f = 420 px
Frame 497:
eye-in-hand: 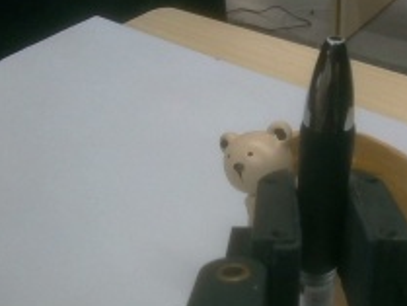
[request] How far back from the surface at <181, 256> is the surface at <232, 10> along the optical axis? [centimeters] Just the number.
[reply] 182.7
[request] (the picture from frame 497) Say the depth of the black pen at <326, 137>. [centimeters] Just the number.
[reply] 8.2
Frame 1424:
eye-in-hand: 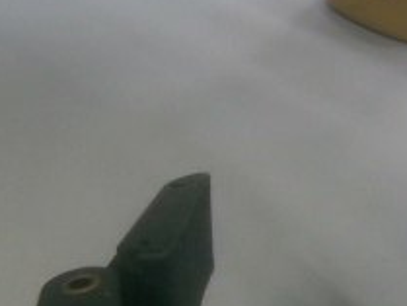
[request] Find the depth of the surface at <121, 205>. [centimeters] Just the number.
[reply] 16.7
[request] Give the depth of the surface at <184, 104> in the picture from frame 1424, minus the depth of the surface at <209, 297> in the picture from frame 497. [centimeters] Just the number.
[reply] 14.1
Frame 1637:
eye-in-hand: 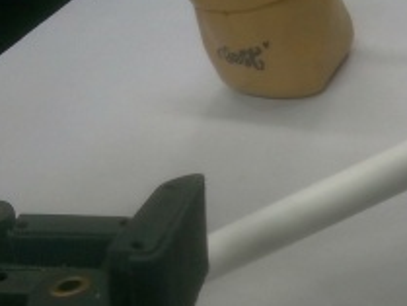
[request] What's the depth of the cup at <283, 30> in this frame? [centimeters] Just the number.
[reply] 20.5
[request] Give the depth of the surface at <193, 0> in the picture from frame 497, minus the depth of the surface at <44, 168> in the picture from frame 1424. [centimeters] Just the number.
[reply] 105.5
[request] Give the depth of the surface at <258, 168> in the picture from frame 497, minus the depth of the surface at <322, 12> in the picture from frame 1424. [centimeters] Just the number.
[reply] -8.8
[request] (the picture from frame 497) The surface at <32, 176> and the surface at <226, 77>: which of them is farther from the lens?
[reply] surface at <226, 77>
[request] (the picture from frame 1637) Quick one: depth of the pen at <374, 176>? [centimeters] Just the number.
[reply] 10.3
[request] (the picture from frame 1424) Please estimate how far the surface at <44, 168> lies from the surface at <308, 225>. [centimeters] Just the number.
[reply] 11.0
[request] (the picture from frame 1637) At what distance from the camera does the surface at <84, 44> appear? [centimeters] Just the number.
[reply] 45.7
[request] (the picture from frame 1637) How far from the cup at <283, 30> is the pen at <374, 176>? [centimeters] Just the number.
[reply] 12.2
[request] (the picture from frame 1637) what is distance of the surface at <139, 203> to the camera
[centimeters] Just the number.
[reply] 23.3
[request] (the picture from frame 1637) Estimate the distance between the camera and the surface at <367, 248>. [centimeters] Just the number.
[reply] 15.1
